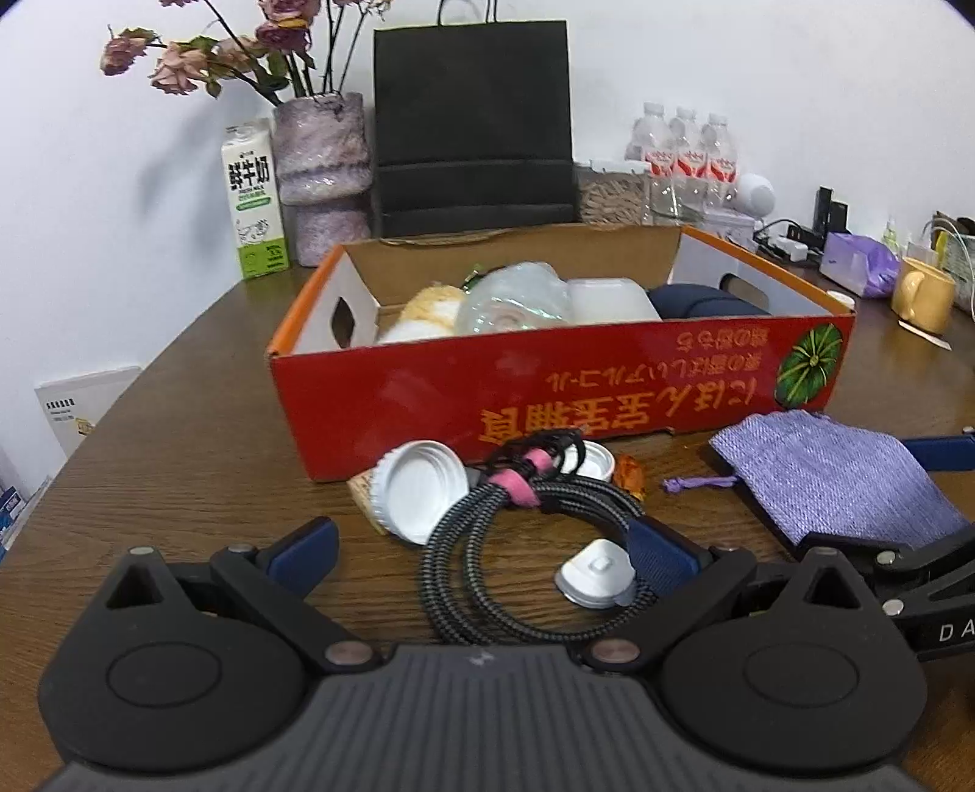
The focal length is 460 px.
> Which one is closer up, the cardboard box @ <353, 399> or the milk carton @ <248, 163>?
The cardboard box
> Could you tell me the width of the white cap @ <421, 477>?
Approximately 4 centimeters
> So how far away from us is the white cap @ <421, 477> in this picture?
Approximately 18 centimeters
